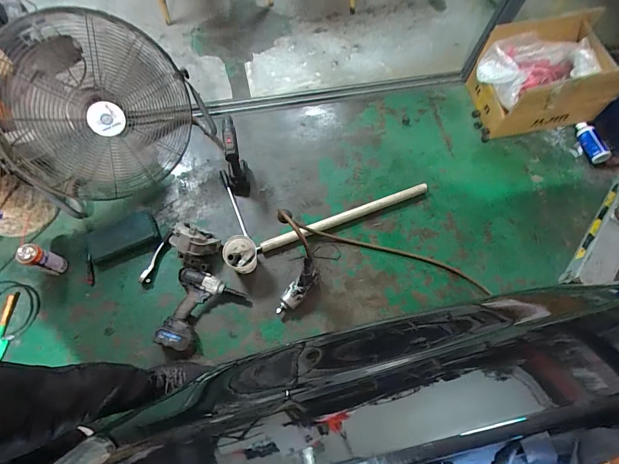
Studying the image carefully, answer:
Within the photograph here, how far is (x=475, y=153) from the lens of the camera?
1455mm

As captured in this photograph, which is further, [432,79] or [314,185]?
[432,79]

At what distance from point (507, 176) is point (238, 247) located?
3.639 ft

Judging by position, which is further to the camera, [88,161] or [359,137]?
[359,137]

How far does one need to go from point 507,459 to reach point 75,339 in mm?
1220

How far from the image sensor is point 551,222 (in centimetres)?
131.3

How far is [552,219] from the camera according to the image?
1319 millimetres

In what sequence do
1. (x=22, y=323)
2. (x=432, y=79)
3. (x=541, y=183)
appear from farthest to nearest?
(x=432, y=79)
(x=541, y=183)
(x=22, y=323)

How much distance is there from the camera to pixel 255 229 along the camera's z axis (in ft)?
4.314

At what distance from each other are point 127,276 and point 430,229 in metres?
1.117

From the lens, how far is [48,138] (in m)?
1.056

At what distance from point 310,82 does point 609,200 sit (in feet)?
4.197

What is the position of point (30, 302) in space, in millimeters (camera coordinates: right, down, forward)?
(-924, 233, 1135)

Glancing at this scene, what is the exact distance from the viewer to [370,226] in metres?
1.338

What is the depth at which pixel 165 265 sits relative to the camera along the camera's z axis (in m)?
1.196

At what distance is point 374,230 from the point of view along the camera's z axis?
4.376 ft

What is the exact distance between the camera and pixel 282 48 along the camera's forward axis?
1783 millimetres

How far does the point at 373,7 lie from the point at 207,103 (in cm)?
96.6

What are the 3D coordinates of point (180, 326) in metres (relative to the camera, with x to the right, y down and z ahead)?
(-0.409, 0.299, 1.088)

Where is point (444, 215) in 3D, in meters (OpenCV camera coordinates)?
(0.524, -0.063, 1.334)

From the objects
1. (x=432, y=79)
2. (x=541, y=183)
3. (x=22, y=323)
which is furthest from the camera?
(x=432, y=79)

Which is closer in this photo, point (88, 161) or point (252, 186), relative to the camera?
point (88, 161)

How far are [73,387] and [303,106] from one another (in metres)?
1.325
